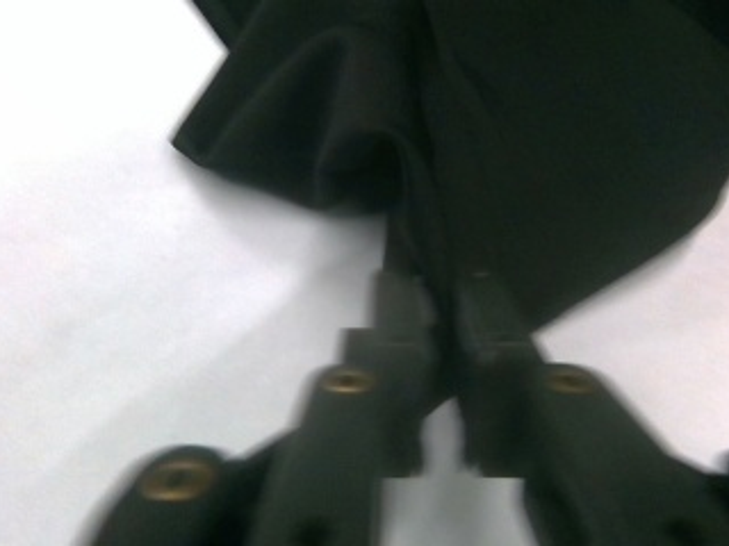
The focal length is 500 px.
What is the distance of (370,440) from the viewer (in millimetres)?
59

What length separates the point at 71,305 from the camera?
10.8 centimetres

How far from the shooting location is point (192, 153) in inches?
4.53

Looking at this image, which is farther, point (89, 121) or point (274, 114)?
point (89, 121)

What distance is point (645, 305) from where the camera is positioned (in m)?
0.126

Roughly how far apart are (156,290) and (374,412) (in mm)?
69

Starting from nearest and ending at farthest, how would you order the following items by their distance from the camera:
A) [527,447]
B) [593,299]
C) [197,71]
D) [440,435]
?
[527,447] → [440,435] → [593,299] → [197,71]

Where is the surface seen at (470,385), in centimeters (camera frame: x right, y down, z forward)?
(1.6, 1.7, 7.6)

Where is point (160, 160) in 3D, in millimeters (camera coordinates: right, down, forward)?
(-51, -28, 126)

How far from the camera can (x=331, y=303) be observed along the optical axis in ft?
0.379

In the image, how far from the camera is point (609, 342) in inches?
4.70

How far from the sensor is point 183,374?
0.105m

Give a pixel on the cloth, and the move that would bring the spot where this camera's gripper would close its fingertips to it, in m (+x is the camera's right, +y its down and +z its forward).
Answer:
[536, 137], offset (0.030, -0.042, 0.011)

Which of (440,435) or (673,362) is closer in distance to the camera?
(440,435)

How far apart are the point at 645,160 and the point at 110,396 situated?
0.143 metres

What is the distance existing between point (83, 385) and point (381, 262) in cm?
6.5

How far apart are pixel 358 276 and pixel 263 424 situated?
0.120 ft

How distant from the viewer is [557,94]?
0.132m
